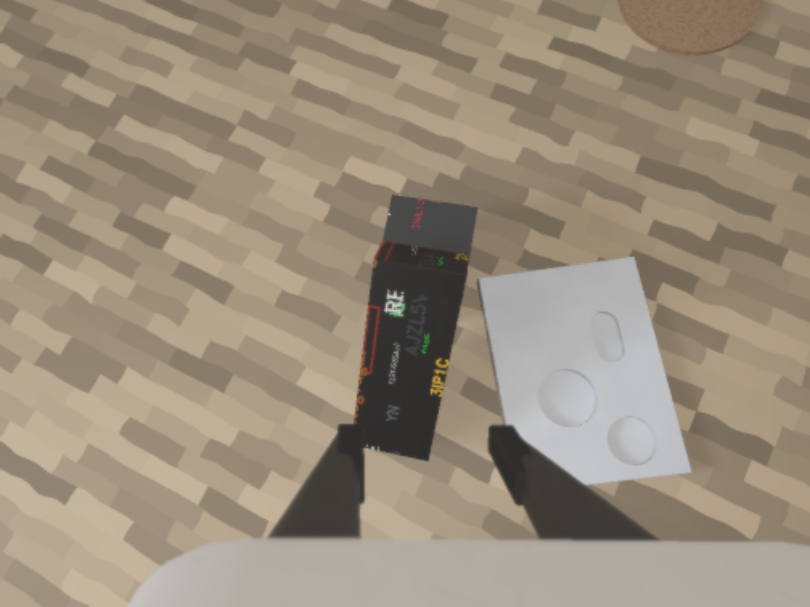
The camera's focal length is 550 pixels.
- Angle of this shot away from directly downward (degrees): 16
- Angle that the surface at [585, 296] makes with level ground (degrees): 0
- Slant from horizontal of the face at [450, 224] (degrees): 0
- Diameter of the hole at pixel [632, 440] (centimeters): 2.8
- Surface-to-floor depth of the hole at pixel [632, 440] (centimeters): 0.5
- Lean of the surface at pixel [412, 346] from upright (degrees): 50
